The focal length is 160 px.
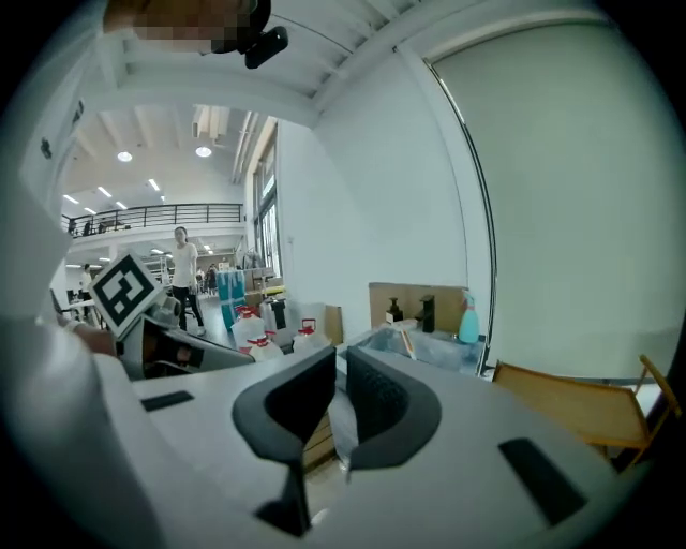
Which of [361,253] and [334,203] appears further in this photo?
[334,203]

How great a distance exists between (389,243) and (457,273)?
0.415 m

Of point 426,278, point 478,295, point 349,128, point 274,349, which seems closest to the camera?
point 478,295

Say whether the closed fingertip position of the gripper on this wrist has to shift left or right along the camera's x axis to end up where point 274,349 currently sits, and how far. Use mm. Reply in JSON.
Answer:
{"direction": "left", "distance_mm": 445}

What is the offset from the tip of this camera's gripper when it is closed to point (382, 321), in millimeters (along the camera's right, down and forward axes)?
(256, 271, 894)

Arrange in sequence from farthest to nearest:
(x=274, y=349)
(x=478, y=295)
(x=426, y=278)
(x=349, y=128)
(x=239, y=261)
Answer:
1. (x=239, y=261)
2. (x=349, y=128)
3. (x=274, y=349)
4. (x=426, y=278)
5. (x=478, y=295)

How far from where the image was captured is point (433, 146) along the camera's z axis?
0.650m

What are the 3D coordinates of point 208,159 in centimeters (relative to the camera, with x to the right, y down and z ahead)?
(-487.4, -403.3, 412.4)

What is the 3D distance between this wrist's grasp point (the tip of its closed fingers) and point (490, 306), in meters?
0.771

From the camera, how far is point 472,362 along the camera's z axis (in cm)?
40.2

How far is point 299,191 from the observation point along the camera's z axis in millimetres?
1787

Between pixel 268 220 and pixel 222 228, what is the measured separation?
10.047 feet

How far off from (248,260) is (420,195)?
4.638 meters

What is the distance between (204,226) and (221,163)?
245.8 cm

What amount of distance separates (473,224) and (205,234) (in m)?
7.178

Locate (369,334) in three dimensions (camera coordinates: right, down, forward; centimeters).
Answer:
(12.4, 30.4, 74.3)

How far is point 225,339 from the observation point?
70.90 inches

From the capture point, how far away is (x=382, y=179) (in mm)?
926

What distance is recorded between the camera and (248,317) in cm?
120.9

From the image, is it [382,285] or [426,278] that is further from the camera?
[382,285]

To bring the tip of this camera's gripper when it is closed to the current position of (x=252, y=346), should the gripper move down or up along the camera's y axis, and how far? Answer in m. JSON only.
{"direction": "down", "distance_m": 0.443}

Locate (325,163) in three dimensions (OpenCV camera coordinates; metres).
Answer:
(-0.171, -1.011, 1.359)

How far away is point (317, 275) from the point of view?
1608mm

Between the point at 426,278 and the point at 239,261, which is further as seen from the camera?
the point at 239,261

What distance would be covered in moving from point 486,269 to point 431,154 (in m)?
0.622

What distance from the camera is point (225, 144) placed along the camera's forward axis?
3718 mm

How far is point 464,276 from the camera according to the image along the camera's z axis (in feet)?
2.071
